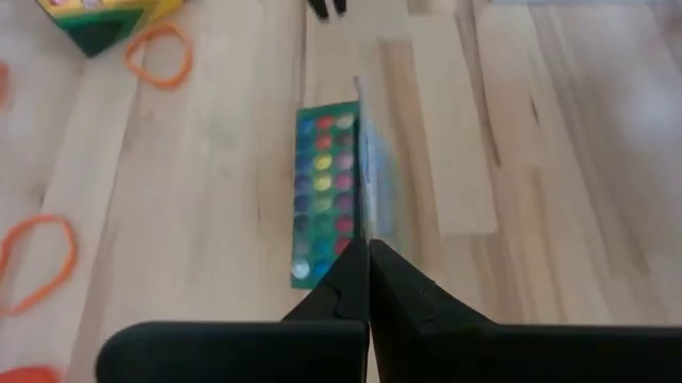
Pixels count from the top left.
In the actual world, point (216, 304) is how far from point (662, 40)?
I'd say 43 centimetres.
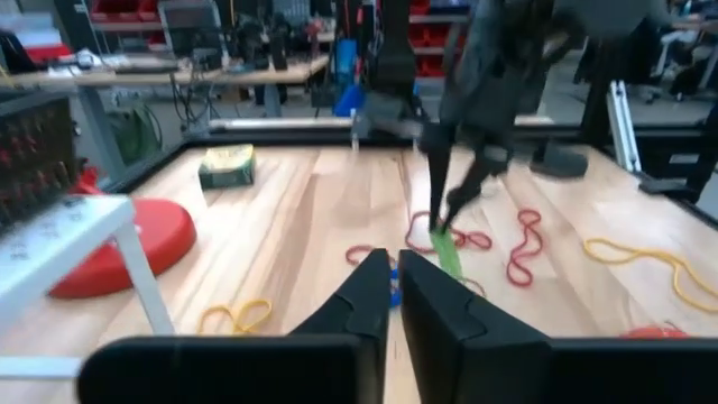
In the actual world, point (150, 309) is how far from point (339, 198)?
I'd say 29 centimetres.
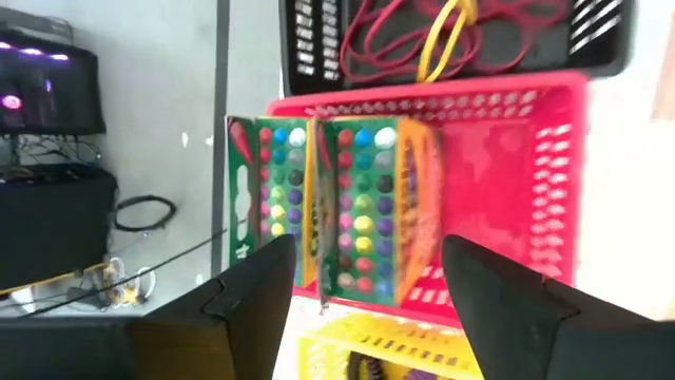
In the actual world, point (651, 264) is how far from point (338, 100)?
I'd say 30 centimetres.
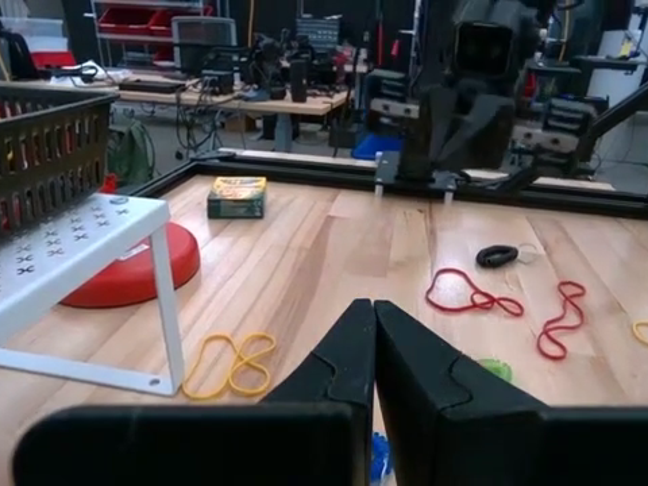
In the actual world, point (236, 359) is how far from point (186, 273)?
I'd say 13 centimetres.
